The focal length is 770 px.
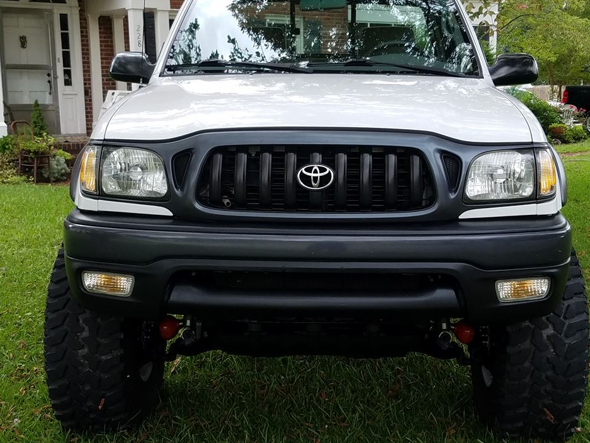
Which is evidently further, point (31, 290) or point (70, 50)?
point (70, 50)

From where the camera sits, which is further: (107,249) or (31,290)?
(31,290)

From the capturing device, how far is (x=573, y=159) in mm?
13566

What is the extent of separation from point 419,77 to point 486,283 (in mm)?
1338

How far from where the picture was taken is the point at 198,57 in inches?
149

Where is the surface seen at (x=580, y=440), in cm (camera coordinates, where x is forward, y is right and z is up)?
(308, 115, -88)

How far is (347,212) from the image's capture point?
2.55 meters

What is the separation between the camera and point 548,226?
2.55 m

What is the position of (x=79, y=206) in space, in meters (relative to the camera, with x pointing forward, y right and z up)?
(2.69, -0.74, 0.05)

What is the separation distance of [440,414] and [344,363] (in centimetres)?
74

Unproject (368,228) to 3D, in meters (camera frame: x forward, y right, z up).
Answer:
(2.53, 0.24, -0.02)

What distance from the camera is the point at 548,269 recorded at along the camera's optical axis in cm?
252

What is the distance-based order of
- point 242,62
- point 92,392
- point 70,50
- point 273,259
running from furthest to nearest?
point 70,50 → point 242,62 → point 92,392 → point 273,259

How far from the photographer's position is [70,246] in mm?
2619

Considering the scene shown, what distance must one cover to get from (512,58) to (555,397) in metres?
1.73

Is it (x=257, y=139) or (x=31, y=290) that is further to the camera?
(x=31, y=290)

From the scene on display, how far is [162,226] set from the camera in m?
2.55

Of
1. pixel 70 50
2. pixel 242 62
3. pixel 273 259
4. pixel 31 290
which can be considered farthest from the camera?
pixel 70 50

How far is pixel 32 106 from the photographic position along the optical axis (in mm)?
14075

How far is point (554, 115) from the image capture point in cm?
1726

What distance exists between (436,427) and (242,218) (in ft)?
4.48

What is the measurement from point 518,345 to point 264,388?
1340mm

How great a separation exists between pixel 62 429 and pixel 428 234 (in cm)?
176
